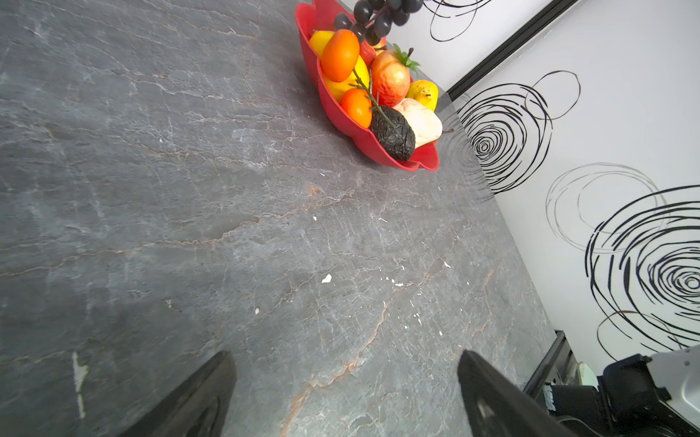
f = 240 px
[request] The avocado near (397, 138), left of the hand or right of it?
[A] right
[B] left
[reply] [A]
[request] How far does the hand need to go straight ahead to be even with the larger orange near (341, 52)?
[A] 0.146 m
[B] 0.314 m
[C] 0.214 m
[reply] [C]
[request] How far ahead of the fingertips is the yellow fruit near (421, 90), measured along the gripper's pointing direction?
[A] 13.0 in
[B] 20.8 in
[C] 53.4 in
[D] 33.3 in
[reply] [A]
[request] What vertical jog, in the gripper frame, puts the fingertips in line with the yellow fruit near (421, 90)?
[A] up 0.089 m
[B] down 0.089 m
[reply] [A]
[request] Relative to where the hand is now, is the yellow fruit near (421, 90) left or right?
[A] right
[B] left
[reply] [A]
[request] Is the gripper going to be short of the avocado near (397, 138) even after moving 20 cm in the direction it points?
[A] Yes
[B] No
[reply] [A]
